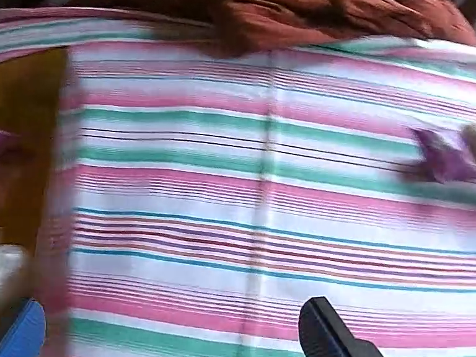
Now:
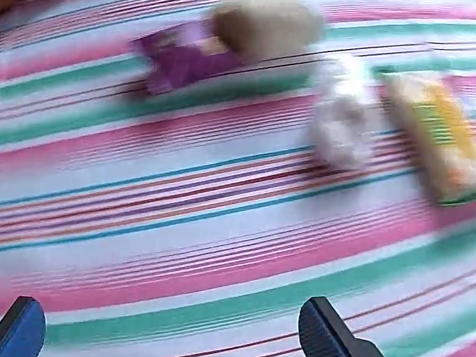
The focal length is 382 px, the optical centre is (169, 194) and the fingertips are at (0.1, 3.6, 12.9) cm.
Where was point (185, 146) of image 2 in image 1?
[443, 231]
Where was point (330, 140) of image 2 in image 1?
out of view
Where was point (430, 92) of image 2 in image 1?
out of view
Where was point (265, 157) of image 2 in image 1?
out of view
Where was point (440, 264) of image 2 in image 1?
out of view
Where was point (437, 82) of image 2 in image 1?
out of view
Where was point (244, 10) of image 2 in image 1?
out of view
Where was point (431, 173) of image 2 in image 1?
out of view
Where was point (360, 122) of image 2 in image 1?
out of view
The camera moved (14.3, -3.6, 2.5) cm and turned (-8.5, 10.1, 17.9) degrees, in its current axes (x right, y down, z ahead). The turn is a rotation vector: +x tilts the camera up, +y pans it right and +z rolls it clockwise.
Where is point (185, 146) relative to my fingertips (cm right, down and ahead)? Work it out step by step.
Same point in image 1: (443, 231)
Lens distortion: too large to triangulate
Estimated depth ≈ 22.9 cm
Right of the camera = (x - centre x) · depth / focal length = (185 - 169) · 22.9 / 382 = 1.0 cm
Down from the camera = (y - centre y) · depth / focal length = (146 - 194) · 22.9 / 382 = -2.9 cm
Offset = (right, down, depth) - fingertips = (1.0, -2.9, 22.9) - (0.1, 3.6, 12.9) = (0.9, -6.5, 10.0) cm
Between the fingers? no
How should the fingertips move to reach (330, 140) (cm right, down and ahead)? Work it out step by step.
Same point in image 1: out of view, so can't triangulate
Estimated depth ≈ 19.3 cm
Right of the camera ≈ 8.7 cm
Down from the camera ≈ -2.9 cm
Offset = (right, down, depth) - fingertips = (8.7, -2.9, 19.3) - (0.1, 3.6, 12.9) = (8.6, -6.5, 6.4) cm
Between the fingers? no
